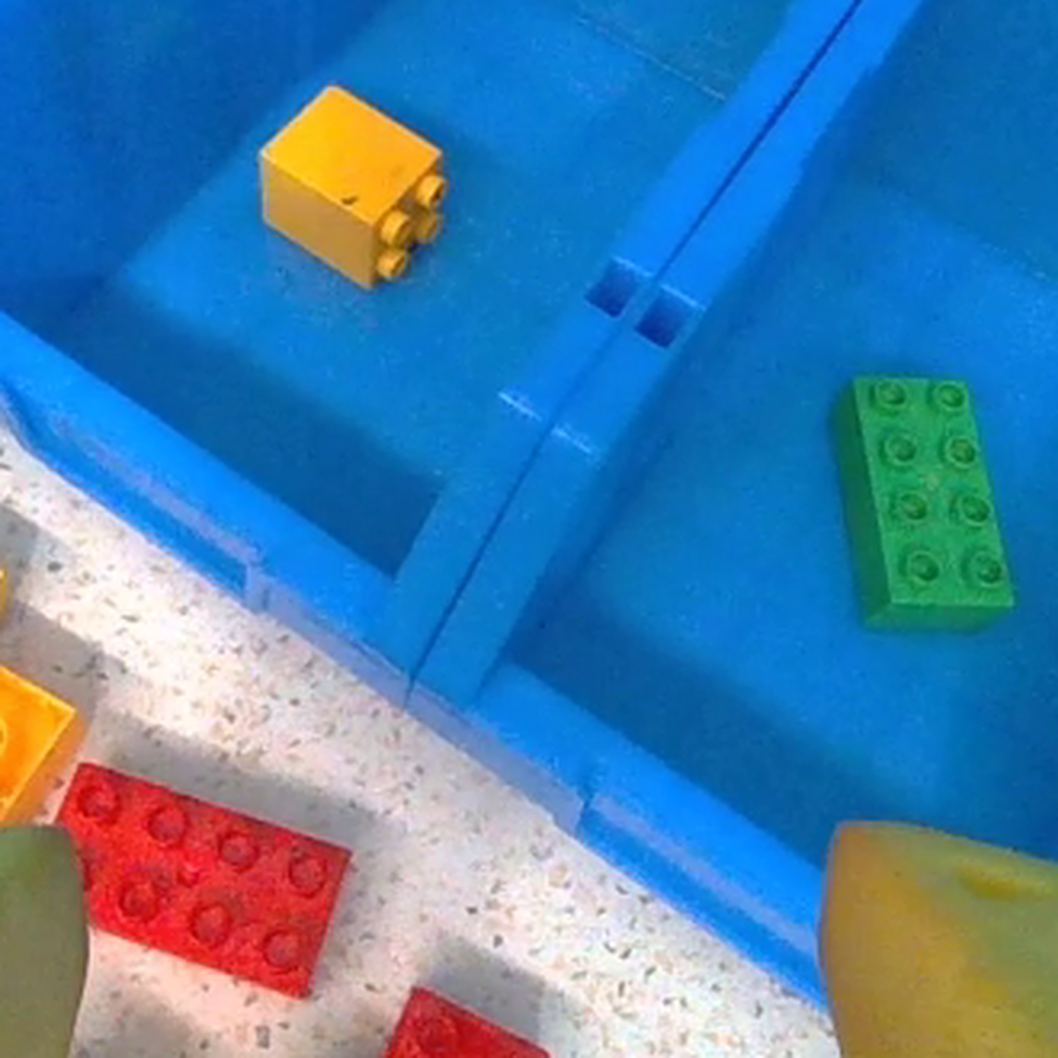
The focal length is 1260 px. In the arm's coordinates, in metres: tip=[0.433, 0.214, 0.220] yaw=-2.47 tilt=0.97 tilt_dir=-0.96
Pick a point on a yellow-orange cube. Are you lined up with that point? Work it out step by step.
Yellow-orange cube: pixel (354, 184)
Spot straight below the gripper: (364, 1038)
Gap right in the picture ~ -0.010 m
Gap up in the picture ~ 0.201 m
Picture right, in the arm's axes = (cos(yaw), sin(yaw)) = (cos(-2.47), sin(-2.47)) = (-0.783, -0.622)
Picture up, in the arm's axes = (-sin(yaw), cos(yaw)) = (0.622, -0.783)
Move = gap right * picture right + gap up * picture up = -0.010 * (-0.783, -0.622) + 0.201 * (0.622, -0.783) = (0.133, -0.151) m
New position = tip + move = (0.433, 0.214) + (0.133, -0.151) = (0.566, 0.063) m
Length of the move = sqrt(0.133**2 + (-0.151)**2) = 0.201 m
Lined up (within 0.02 m)? 0.201 >= 0.02, so no
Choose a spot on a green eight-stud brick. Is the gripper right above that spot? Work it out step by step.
Green eight-stud brick: pixel (924, 498)
Spot straight below the gripper: (364, 1038)
Gap right in the picture ~ 0.135 m
Gap up in the picture ~ 0.120 m
Picture right, in the arm's axes = (cos(yaw), sin(yaw)) = (cos(-2.47), sin(-2.47)) = (-0.783, -0.622)
Picture up, in the arm's axes = (-sin(yaw), cos(yaw)) = (0.622, -0.783)
Move = gap right * picture right + gap up * picture up = 0.135 * (-0.783, -0.622) + 0.120 * (0.622, -0.783) = (-0.031, -0.178) m
New position = tip + move = (0.433, 0.214) + (-0.031, -0.178) = (0.402, 0.036) m
Length of the move = sqrt((-0.031)**2 + (-0.178)**2) = 0.181 m
Lined up (within 0.02 m)? 0.181 >= 0.02, so no
